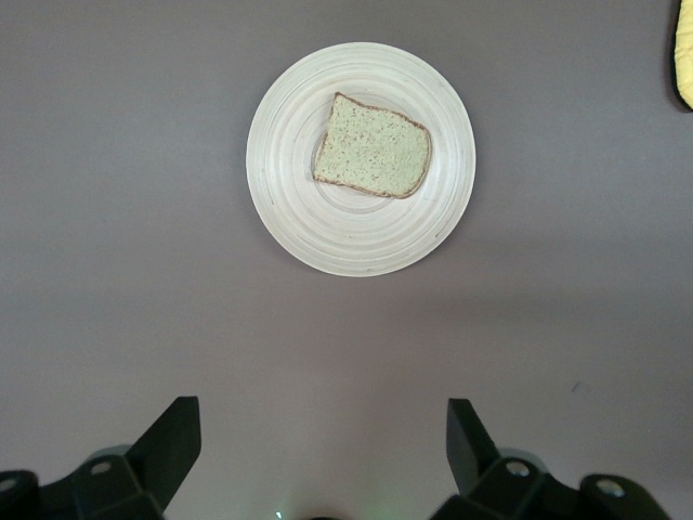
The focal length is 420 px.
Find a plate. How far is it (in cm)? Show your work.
Location: (348, 232)
Edges: (360, 42), (360, 275)
Size in the image = 275 - 42 = 233 px
True size ≈ 30.0 cm
Distance from the camera = focal length * true size / size in the image = 420 * 30.0 / 233 = 54.1 cm
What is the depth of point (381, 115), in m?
0.543
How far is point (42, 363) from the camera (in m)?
0.660
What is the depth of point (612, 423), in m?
0.643
